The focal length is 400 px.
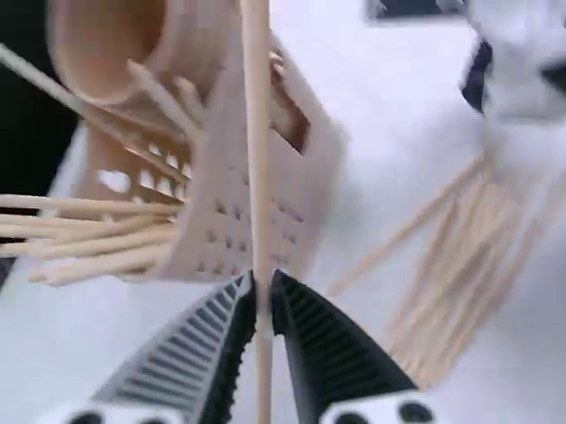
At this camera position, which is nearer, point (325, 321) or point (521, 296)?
point (325, 321)

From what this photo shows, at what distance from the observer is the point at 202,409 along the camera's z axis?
8.1cm

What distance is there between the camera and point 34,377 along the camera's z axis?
403 mm

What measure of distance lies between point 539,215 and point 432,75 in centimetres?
11.9

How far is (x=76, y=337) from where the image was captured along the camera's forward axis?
1.288 ft

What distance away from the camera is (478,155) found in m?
0.273

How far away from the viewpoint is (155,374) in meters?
0.090

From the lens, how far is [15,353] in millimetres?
418

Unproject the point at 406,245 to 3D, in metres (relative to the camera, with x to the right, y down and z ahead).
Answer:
(0.093, 0.027, 0.283)

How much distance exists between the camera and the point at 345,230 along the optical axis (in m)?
0.302

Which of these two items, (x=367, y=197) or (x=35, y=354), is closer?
(x=367, y=197)

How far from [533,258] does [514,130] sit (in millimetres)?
83

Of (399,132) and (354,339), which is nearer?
(354,339)

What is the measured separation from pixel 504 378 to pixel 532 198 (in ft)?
0.375

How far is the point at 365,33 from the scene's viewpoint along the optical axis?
0.313 metres

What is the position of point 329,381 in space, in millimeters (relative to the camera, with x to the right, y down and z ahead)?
(12, 38, 88)

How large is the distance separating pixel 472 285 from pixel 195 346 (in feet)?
0.725
